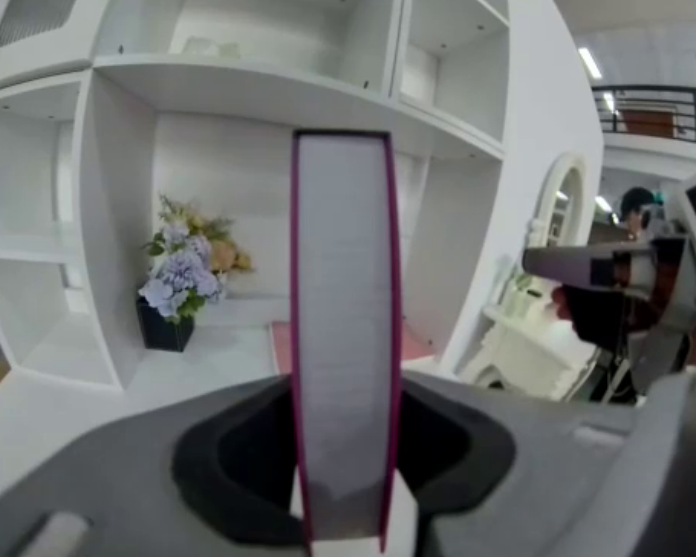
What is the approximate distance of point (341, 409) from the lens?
0.264ft

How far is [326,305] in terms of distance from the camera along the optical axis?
8.0cm

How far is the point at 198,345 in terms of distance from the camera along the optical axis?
45.6cm

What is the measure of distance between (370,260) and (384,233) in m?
0.011

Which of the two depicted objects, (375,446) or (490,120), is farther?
(490,120)

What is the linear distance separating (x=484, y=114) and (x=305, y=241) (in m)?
0.557

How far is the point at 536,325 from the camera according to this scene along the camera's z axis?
847mm

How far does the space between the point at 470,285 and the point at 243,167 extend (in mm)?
554

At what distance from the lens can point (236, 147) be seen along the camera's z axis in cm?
40.4

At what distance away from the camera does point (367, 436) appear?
0.269 feet

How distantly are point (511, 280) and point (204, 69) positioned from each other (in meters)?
1.280

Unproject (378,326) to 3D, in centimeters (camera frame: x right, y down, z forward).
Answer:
(1.1, 1.7, 8.2)

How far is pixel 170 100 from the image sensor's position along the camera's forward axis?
0.263 m

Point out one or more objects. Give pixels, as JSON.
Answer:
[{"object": "shelf", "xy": [289, 25]}]

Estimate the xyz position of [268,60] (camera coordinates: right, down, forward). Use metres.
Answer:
(-0.159, -0.455, 0.345)

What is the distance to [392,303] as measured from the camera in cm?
8.3

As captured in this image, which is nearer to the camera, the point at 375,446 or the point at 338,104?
the point at 375,446
